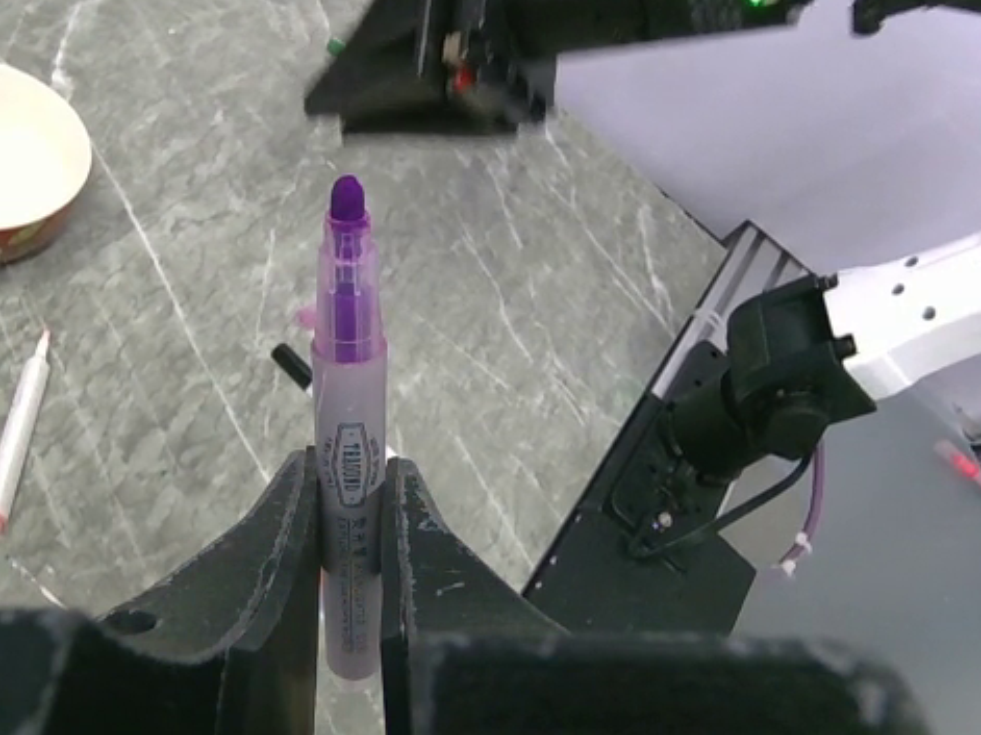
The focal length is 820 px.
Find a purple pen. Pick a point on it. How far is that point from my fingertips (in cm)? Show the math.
Where the fingertips would meet: at (360, 475), depth ≈ 14.9 cm
Purple pen: at (346, 336), depth ≈ 11.3 cm
Ahead = object depth − fingertip depth = 11.3 − 14.9 = -3.6 cm
Right of the fingertips ≈ -0.1 cm
Down from the fingertips ≈ -2.3 cm
Total distance = √(ahead² + right² + down²) = √((-3.6)² + (-0.1)² + (-2.3)²) = 4.3 cm
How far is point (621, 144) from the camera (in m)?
0.793
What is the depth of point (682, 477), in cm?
55.0
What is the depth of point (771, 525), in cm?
57.6
